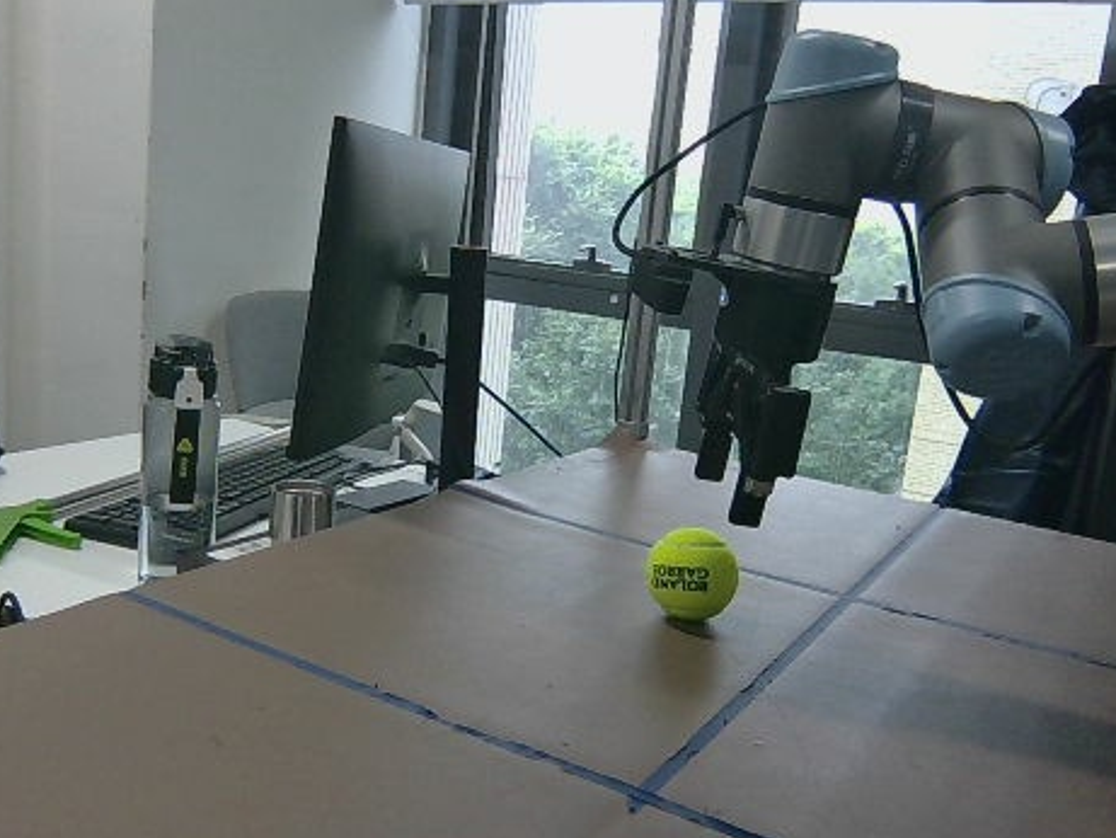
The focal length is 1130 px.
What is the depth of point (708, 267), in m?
0.746
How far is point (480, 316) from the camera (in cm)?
125.5
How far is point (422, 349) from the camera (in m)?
1.297
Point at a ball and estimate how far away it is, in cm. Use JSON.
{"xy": [695, 572], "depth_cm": 80.1}
